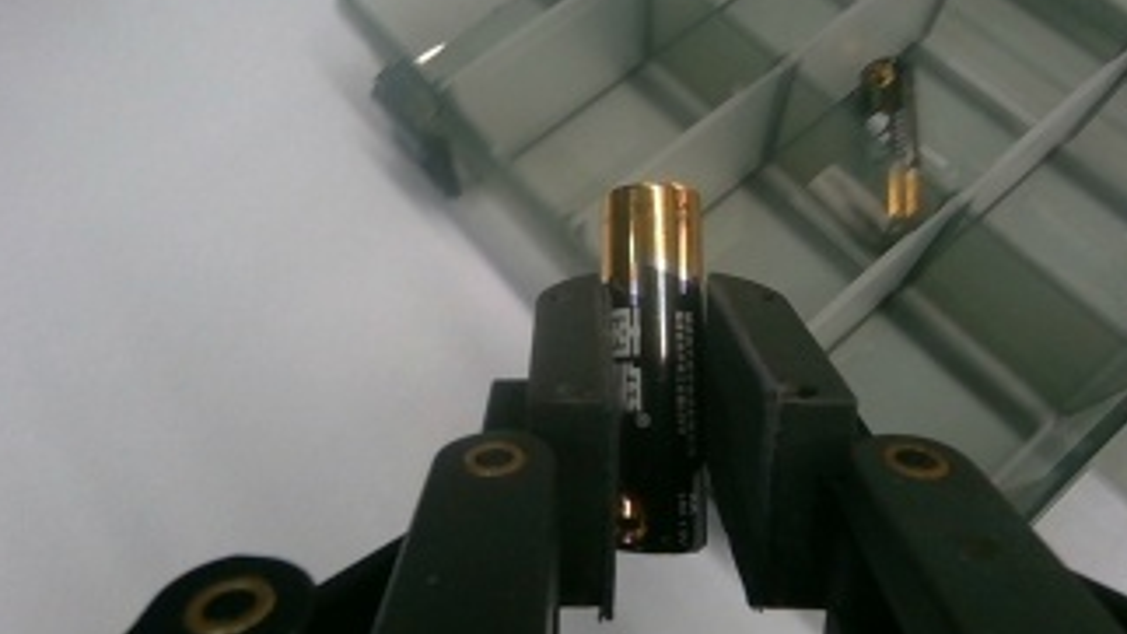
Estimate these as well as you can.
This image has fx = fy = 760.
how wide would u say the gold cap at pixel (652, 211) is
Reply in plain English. Measured across, the gold cap at pixel (652, 211) comes to 0.5 inches.
